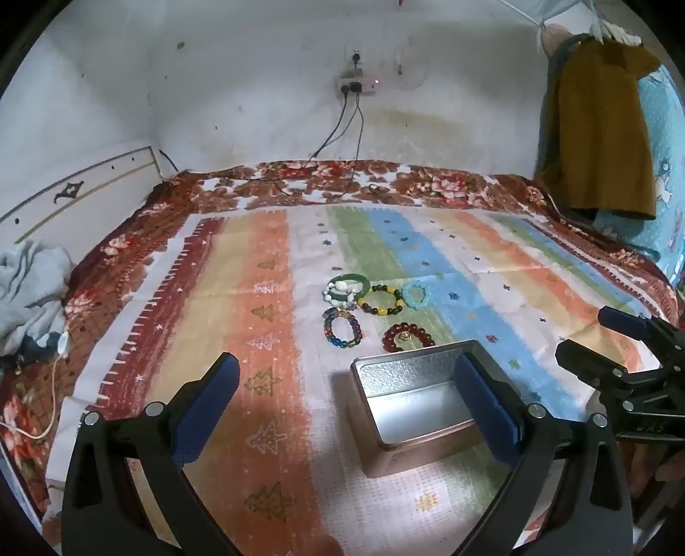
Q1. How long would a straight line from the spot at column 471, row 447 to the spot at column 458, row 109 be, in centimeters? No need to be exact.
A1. About 140cm.

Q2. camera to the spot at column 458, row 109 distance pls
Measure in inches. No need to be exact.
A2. Looks like 40in.

